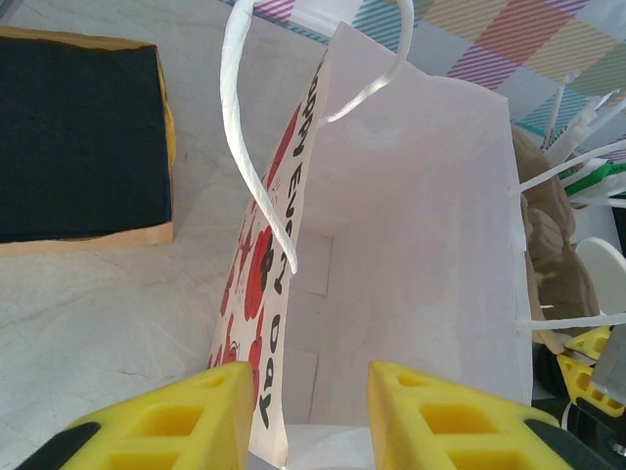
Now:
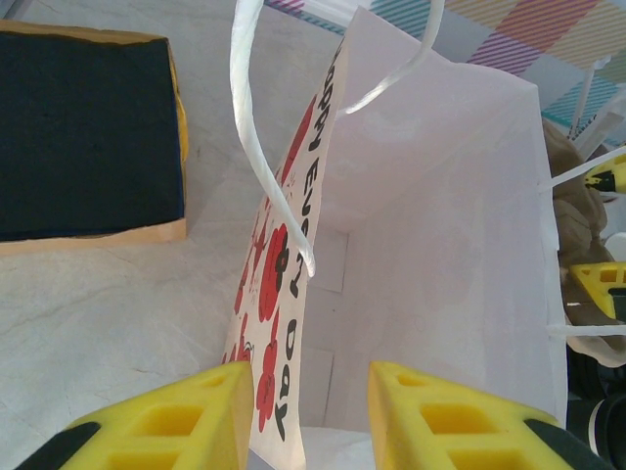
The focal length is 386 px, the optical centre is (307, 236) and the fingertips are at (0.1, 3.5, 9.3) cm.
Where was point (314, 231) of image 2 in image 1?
[297, 231]
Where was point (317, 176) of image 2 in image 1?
[300, 180]
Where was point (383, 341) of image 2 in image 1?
[366, 340]
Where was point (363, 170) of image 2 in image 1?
[345, 176]
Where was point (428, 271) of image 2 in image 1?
[408, 273]
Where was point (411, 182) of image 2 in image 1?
[391, 188]
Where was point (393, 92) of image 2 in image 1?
[373, 102]
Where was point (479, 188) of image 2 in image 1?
[455, 194]
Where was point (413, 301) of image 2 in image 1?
[393, 301]
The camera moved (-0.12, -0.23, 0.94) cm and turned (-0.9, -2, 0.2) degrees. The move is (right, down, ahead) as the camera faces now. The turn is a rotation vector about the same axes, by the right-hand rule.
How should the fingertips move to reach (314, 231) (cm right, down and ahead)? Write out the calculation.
Match in image 1: (297, 231)
Lens distortion: small
Without the rotation = (297, 231) rotated by (0.9, 2, -0.2) degrees = (310, 225)
Shift in y = 225 - 231 = -6 px, too small to triangulate
Estimated depth ≈ 14.3 cm
Right of the camera = (x - centre x) · depth / focal length = (314 - 307) · 14.3 / 386 = 0.3 cm
Down from the camera = (y - centre y) · depth / focal length = (231 - 236) · 14.3 / 386 = -0.2 cm
From the fingertips = (right, down, depth) - fingertips = (0.3, -0.2, 14.3) - (0.1, 3.5, 9.3) = (0.2, -3.7, 5.0) cm
Between the fingers? no
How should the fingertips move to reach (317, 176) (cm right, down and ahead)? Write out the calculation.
Match in image 1: (300, 180)
Lens distortion: small
Without the rotation = (300, 180) rotated by (0.9, 2, -0.2) degrees = (313, 174)
Shift in x = 313 - 317 = -4 px, too small to triangulate
Estimated depth ≈ 16.0 cm
Right of the camera = (x - centre x) · depth / focal length = (317 - 307) · 16.0 / 386 = 0.4 cm
Down from the camera = (y - centre y) · depth / focal length = (176 - 236) · 16.0 / 386 = -2.5 cm
From the fingertips = (right, down, depth) - fingertips = (0.4, -2.5, 16.0) - (0.1, 3.5, 9.3) = (0.3, -6.0, 6.7) cm
Between the fingers? no
